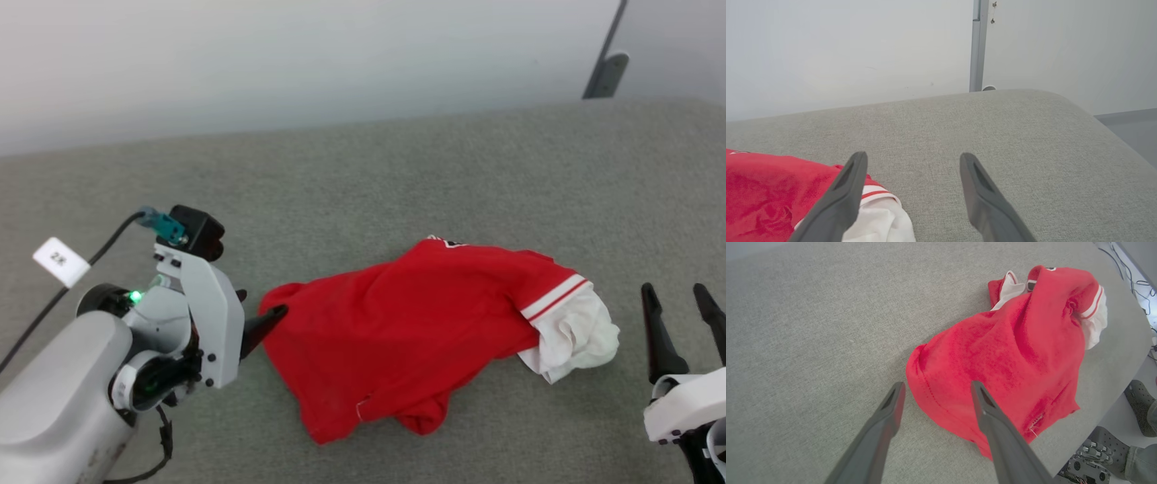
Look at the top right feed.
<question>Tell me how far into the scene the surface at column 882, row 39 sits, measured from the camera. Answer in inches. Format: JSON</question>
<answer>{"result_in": 20.7}</answer>
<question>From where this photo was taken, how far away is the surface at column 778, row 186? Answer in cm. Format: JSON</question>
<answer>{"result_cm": 16.8}</answer>
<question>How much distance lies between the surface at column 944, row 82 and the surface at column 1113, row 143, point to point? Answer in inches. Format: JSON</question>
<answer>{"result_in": 14.9}</answer>
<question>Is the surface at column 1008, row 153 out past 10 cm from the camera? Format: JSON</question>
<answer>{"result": true}</answer>
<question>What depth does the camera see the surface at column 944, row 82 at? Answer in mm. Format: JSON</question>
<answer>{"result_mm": 620}</answer>
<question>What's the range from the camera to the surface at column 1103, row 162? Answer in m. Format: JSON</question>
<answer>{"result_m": 0.310}</answer>
